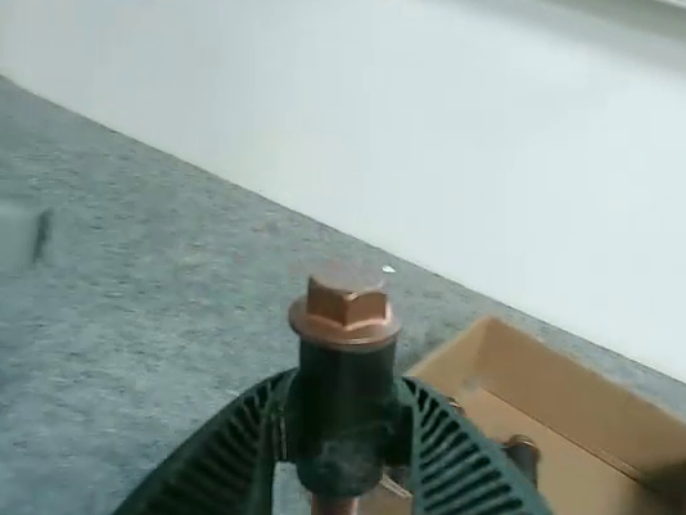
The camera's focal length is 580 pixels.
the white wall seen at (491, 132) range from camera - 451 millimetres
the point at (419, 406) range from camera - 113 millimetres
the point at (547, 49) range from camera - 418 millimetres
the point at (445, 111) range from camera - 460 millimetres
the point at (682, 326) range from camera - 435 millimetres
